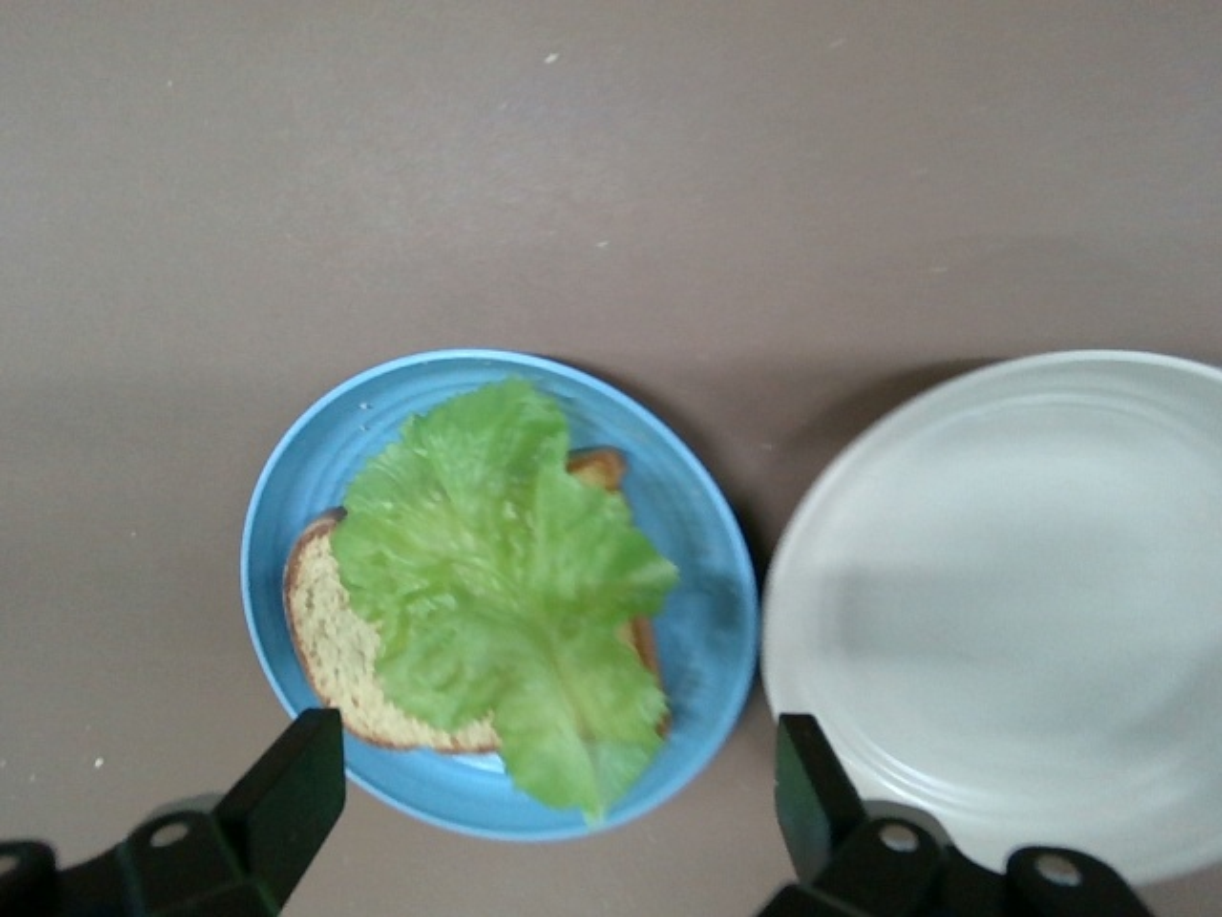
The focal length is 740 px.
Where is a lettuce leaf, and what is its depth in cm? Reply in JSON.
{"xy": [514, 583], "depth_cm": 25.2}
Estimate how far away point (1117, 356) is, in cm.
22.1
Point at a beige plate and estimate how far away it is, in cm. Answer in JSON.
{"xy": [1012, 593], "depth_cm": 26.1}
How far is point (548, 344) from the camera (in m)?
0.269
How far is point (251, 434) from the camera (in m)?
0.295
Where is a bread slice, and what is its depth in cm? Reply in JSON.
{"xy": [340, 660], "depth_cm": 27.5}
